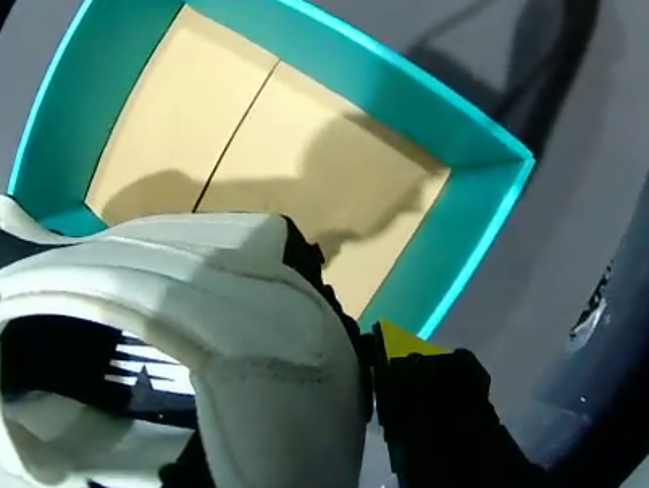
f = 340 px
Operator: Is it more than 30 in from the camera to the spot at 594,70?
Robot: no
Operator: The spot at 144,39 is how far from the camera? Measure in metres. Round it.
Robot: 0.28 m
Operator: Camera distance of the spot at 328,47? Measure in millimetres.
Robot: 218 mm
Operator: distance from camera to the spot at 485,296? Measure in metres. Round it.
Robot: 0.37 m
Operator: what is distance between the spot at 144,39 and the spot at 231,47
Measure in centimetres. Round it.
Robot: 10 cm
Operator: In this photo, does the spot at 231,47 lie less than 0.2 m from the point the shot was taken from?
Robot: no
